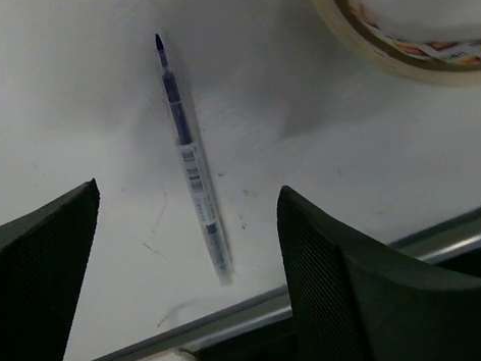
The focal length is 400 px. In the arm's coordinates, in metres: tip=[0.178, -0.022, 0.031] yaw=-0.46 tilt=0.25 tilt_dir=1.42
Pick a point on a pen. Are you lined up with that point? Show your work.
Pen: at (193, 158)
Spot straight below the gripper: (194, 142)
Error right in the picture ≈ -0.001 m
Error up in the picture ≈ -0.009 m
Picture right, in the arm's axes = (cos(yaw), sin(yaw)) = (cos(-0.46), sin(-0.46)) = (0.896, -0.444)
Picture up, in the arm's axes = (-sin(yaw), cos(yaw)) = (0.444, 0.896)
Move = error right · picture right + error up · picture up = -0.001 · (0.896, -0.444) + (-0.009) · (0.444, 0.896) = (-0.005, -0.008) m
Target = tip + move = (0.178, -0.022) + (-0.005, -0.008) = (0.173, -0.030) m
Length of the move = √((-0.005)² + (-0.008)²) = 0.009 m
Lined up (within 0.02 m)? 0.009 < 0.02, so yes
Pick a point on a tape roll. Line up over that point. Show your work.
Tape roll: at (452, 54)
Spot straight below the gripper: (194, 142)
Error right in the picture ≈ 0.089 m
Error up in the picture ≈ 0.048 m
Picture right, in the arm's axes = (cos(yaw), sin(yaw)) = (cos(-0.46), sin(-0.46)) = (0.896, -0.444)
Picture up, in the arm's axes = (-sin(yaw), cos(yaw)) = (0.444, 0.896)
Move = error right · picture right + error up · picture up = 0.089 · (0.896, -0.444) + 0.048 · (0.444, 0.896) = (0.101, 0.003) m
Target = tip + move = (0.178, -0.022) + (0.101, 0.003) = (0.279, -0.019) m
Length of the move = √(0.101² + 0.003²) = 0.101 m
Lined up already (within 0.02 m)? 0.101 ≥ 0.02, so no
